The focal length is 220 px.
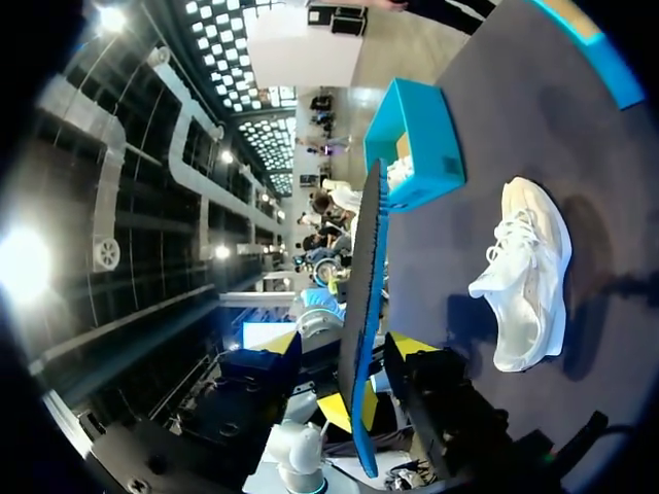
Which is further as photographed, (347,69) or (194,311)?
(194,311)

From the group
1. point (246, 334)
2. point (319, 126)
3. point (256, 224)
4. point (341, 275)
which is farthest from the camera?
point (256, 224)

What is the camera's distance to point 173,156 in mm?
3808

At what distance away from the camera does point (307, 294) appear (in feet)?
10.73

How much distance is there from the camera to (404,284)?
2.719ft

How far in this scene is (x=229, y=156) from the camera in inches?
247.81

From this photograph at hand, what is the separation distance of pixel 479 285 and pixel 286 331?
1.87 meters

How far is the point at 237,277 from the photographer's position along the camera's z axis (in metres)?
6.98

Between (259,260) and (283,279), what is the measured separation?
45.68 inches

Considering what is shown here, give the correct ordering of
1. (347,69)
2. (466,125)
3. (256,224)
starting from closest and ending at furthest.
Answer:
1. (466,125)
2. (347,69)
3. (256,224)

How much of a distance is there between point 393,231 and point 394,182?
0.33m

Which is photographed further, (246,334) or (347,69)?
(347,69)

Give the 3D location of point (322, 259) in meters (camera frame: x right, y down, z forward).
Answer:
(-0.342, 0.110, 3.505)

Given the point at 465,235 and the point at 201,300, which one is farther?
the point at 201,300

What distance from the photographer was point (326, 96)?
5705mm

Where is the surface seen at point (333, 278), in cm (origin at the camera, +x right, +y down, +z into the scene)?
(-14.7, 34.3, 292.6)

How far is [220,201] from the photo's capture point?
6271mm

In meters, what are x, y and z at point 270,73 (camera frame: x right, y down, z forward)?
(-1.857, -4.529, 3.828)

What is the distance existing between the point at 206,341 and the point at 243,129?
7274mm

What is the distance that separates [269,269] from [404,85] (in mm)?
7525

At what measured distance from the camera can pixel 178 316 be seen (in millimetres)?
4261

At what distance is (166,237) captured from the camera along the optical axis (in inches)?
157.01

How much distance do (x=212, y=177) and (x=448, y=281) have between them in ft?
24.26
